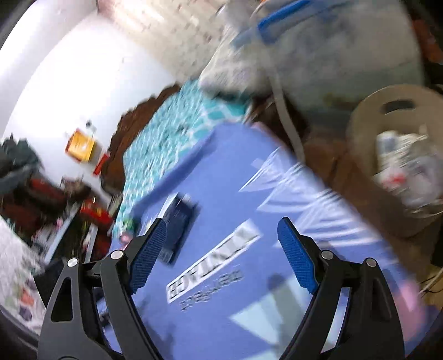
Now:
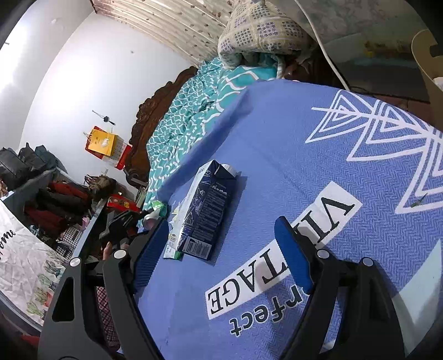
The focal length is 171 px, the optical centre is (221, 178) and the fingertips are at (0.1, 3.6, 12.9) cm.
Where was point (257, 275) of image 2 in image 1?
[198, 273]
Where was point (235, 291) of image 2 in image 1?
[185, 283]
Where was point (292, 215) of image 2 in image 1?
[221, 238]
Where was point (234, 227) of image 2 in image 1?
[188, 241]
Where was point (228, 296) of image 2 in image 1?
[180, 286]
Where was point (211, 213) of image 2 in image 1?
[173, 231]
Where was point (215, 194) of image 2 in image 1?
[177, 218]
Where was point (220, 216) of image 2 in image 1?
[180, 233]
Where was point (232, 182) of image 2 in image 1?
[190, 210]
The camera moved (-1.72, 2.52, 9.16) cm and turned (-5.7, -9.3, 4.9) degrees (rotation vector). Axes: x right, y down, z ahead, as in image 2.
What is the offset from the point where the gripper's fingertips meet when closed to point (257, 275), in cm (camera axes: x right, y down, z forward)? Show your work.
Match in image 1: (198, 273)
Lens distortion: too large to triangulate
Estimated depth: about 12.5 cm
Right of the camera: about 3.0 cm
Down from the camera: about 8.2 cm
Offset = (right, down, depth) - fingertips = (3.0, 8.2, 12.5) - (0.1, 3.6, 12.9) = (2.9, 4.6, -0.4) cm
Would the fingertips close on that exact spot? no
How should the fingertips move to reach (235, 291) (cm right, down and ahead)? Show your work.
Match in image 1: (185, 283)
Lens distortion: too large to triangulate
Estimated depth: about 13.2 cm
Right of the camera: about 1.3 cm
Down from the camera: about 10.3 cm
Offset = (right, down, depth) - fingertips = (1.3, 10.3, 13.2) - (0.1, 3.6, 12.9) = (1.2, 6.7, 0.3) cm
Would the fingertips close on that exact spot? no
